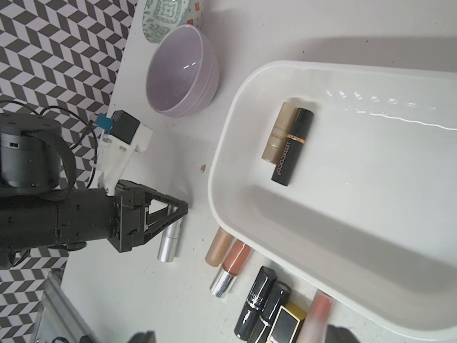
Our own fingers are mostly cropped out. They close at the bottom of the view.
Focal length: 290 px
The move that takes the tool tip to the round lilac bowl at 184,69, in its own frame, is 59 mm to the left, 22 mm up and 401 mm forward.
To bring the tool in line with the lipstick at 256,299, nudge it right.
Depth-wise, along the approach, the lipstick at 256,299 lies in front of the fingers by 156 mm.
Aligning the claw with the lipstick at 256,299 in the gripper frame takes 34 mm to the right and 158 mm down.
